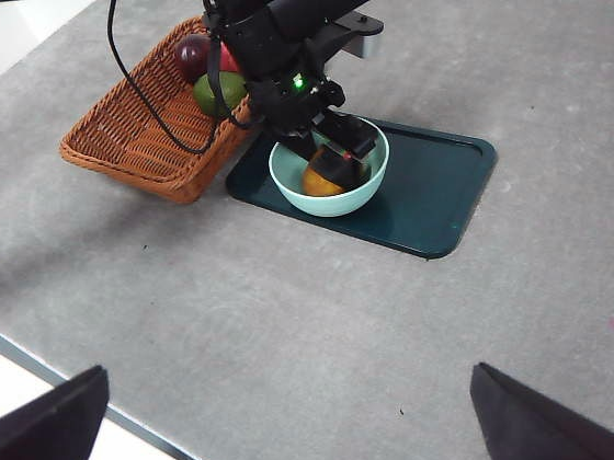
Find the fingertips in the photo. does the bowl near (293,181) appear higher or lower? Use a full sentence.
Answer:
The bowl near (293,181) is higher in the photo.
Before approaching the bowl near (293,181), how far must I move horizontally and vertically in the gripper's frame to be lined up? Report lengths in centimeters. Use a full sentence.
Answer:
The sideways and vertical offset from the gripper's axis to the bowl near (293,181) is 0.4 cm right and 3.6 cm down.
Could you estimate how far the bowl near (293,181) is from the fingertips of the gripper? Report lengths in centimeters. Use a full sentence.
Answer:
The bowl near (293,181) lies roughly 40.8 cm from the fingertips.
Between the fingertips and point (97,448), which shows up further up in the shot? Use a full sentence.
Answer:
In the shot, the fingertips appear further up.
